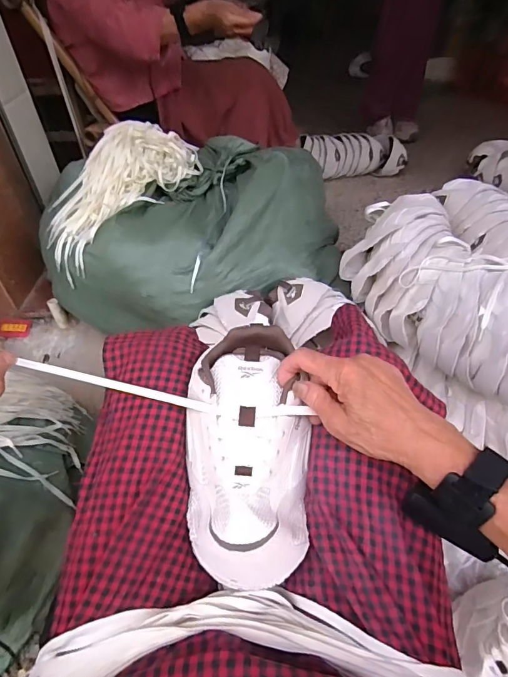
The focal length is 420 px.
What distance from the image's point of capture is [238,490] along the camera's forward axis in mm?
364

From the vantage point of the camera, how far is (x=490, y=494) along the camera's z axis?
10.96 inches

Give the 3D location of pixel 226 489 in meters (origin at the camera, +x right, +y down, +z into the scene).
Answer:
(-0.024, 0.132, 0.366)

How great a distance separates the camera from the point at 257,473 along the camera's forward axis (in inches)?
14.59

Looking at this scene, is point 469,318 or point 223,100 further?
point 223,100

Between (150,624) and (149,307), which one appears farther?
(149,307)

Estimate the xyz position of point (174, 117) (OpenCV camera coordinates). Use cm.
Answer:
(-22.8, -63.3, 120.0)

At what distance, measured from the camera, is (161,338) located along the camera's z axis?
468 mm

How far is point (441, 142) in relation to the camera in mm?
1694

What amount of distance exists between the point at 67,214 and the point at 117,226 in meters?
0.157

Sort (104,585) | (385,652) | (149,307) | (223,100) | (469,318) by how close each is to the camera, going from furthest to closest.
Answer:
(223,100) > (149,307) > (469,318) > (104,585) > (385,652)

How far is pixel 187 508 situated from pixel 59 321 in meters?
0.819

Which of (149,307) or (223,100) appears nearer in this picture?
(149,307)

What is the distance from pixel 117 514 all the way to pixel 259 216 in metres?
0.641

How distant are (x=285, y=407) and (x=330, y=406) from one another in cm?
4.8

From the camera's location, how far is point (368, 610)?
1.072 ft

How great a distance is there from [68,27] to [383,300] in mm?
1074

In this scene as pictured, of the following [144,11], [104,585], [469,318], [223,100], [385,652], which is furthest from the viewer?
[223,100]

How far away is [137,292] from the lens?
0.821m

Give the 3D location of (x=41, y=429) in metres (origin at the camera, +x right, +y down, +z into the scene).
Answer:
(-0.333, 0.143, 0.657)

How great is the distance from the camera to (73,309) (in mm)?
962

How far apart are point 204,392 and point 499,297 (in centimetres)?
54.1

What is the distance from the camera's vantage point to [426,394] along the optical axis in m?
0.432
